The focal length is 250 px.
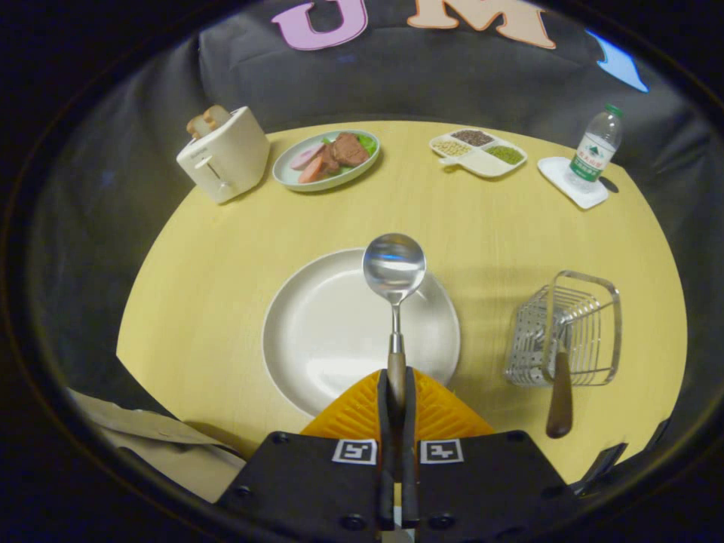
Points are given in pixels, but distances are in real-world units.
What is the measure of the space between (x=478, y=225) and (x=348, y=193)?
21.5 cm

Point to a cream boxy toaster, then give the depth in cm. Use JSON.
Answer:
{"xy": [224, 154], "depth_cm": 35.8}

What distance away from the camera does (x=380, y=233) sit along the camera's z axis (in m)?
0.337

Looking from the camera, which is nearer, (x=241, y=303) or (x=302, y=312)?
(x=302, y=312)

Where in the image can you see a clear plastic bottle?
[596, 151]

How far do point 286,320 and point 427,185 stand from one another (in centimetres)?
30.6

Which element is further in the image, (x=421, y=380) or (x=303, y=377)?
(x=303, y=377)

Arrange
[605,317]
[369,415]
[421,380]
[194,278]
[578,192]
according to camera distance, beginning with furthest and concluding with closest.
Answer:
[194,278], [578,192], [605,317], [421,380], [369,415]

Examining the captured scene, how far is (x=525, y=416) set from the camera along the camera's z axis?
0.180 m

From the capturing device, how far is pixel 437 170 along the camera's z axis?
0.379 meters

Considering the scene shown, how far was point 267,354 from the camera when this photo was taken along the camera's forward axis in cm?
25.2

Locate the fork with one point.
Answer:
[559, 391]

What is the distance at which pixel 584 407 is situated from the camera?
15.7cm

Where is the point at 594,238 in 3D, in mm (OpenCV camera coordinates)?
(348, -65, 248)

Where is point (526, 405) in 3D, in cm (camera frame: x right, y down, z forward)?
(17.3, 16.9, 18.6)

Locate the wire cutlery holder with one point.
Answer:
(570, 329)

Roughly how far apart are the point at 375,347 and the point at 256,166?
471 mm

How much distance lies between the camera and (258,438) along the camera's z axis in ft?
0.764

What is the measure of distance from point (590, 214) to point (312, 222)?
0.461 m

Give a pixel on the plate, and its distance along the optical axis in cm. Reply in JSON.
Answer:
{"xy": [313, 332], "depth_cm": 27.5}

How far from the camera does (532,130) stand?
0.426m

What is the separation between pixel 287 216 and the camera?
40.0cm

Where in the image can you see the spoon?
[394,301]
